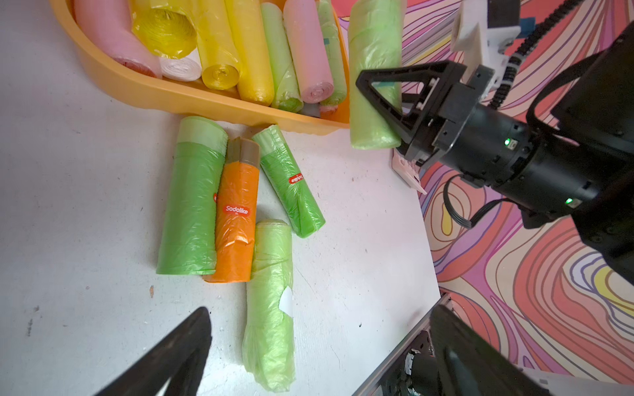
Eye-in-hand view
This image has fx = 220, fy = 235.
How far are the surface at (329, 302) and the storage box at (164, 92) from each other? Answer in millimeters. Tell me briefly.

Looks like 320 millimeters.

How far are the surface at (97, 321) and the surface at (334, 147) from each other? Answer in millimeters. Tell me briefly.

Looks like 379 millimeters.

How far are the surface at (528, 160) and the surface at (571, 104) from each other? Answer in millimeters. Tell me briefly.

Looks like 45 millimeters.

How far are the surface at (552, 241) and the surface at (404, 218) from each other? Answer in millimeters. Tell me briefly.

Looks like 326 millimeters.

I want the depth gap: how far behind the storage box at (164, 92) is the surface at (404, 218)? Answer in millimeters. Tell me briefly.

396 millimeters farther.

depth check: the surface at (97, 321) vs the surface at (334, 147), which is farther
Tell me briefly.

The surface at (334, 147).

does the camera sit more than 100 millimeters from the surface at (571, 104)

yep

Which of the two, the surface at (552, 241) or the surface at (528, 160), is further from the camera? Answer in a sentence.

The farther one is the surface at (552, 241).

